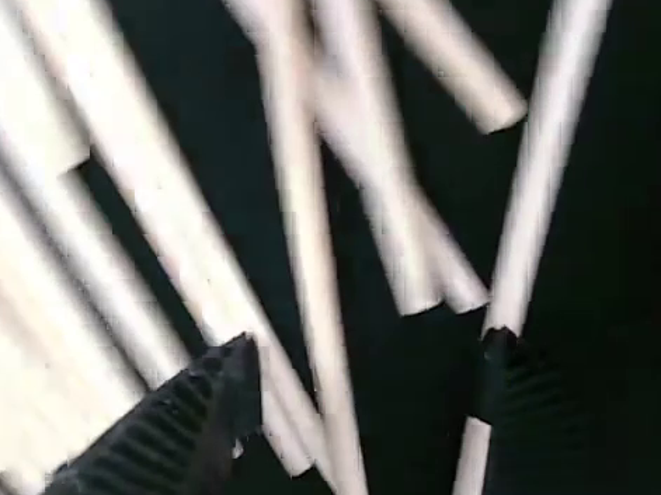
Between the surface at (181, 41) and the surface at (20, 39), the distance is 28 mm.
The photo places the surface at (549, 272) at a depth of 124 mm.
Of the two, the surface at (181, 41) and the surface at (628, 393), the farther is the surface at (628, 393).
The estimated distance from the surface at (549, 272) to the surface at (362, 82) is 51 mm.
